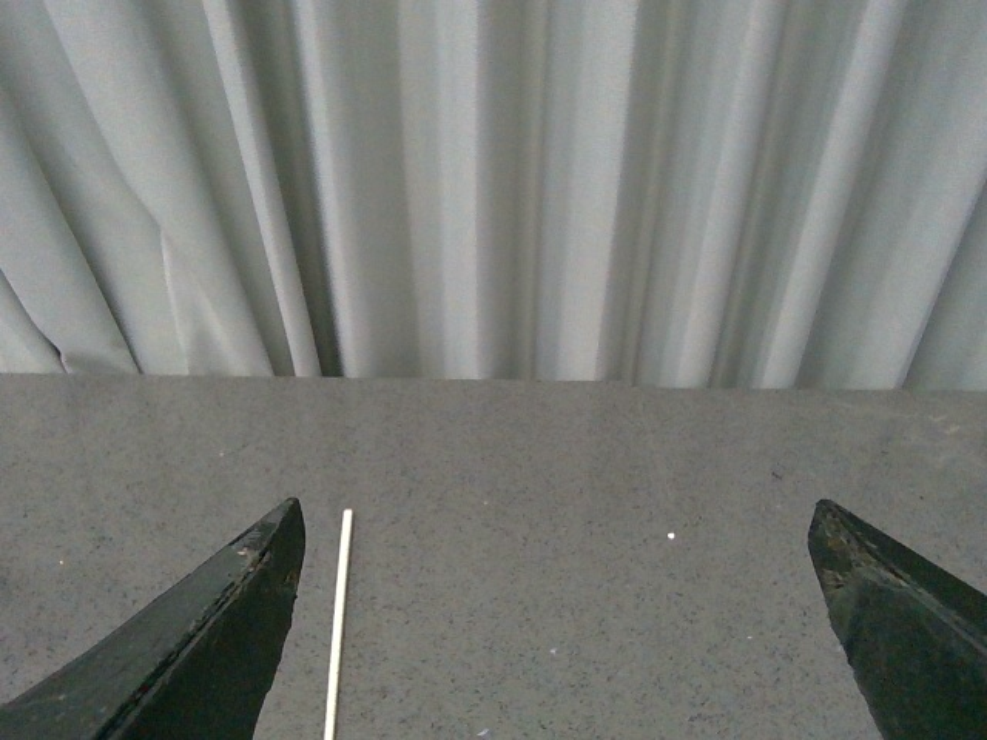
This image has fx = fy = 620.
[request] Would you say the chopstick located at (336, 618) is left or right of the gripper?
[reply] Left
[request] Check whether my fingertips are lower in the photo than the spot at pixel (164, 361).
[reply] Yes
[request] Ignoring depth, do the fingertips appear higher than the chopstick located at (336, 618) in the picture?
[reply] Yes
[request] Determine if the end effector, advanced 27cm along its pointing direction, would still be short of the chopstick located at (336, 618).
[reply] No
